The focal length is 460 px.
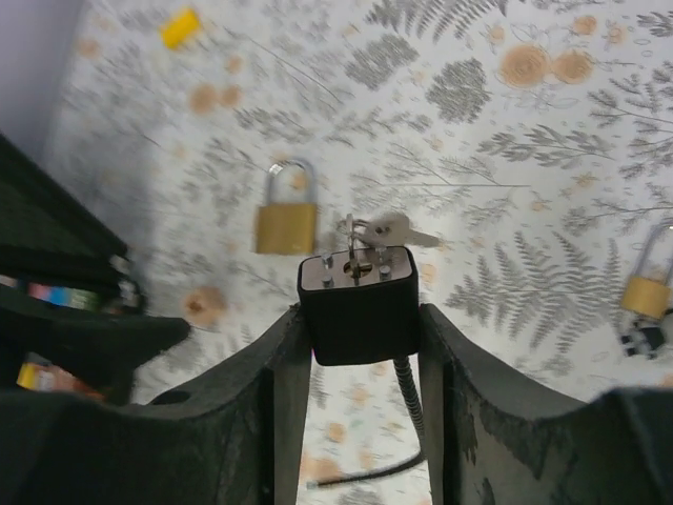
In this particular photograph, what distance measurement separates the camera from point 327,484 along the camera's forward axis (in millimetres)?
424

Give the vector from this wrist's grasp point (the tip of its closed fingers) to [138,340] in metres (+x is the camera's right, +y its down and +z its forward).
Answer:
(-0.138, 0.037, 0.154)

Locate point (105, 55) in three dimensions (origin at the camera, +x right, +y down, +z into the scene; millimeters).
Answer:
(-307, -264, 628)

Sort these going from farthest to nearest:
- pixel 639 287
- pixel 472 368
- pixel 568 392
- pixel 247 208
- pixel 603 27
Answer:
pixel 247 208 → pixel 603 27 → pixel 568 392 → pixel 639 287 → pixel 472 368

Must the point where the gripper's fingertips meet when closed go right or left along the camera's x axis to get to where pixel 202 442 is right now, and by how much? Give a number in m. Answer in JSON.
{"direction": "left", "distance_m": 0.025}

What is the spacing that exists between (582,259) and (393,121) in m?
0.214

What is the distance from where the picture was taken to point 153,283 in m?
0.543

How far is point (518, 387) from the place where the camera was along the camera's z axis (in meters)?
0.077

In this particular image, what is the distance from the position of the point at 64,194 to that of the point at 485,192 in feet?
1.268

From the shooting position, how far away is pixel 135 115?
0.591m

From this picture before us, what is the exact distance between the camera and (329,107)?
0.474 metres

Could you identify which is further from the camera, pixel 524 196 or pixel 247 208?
pixel 247 208

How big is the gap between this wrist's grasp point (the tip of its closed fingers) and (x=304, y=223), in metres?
0.309

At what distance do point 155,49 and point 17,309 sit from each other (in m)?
0.431

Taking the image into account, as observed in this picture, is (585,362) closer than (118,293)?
Yes

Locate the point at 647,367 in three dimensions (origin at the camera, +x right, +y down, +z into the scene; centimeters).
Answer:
(23.8, 8.8, 32.8)

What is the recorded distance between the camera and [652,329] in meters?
0.320

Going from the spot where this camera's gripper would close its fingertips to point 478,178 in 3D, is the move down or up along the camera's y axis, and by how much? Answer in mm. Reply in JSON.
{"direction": "up", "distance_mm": 86}

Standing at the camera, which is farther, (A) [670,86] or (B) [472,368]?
(A) [670,86]

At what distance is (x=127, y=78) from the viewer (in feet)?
1.985

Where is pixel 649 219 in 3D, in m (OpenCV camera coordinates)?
(0.247, -0.026, 0.340)

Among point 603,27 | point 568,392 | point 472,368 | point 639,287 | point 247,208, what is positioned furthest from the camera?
point 247,208

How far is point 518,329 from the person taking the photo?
37.1 centimetres

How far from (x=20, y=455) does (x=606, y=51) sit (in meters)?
0.457

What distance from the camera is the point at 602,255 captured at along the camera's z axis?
0.351 metres

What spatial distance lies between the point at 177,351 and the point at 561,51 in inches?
19.21

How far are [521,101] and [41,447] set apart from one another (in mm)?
430
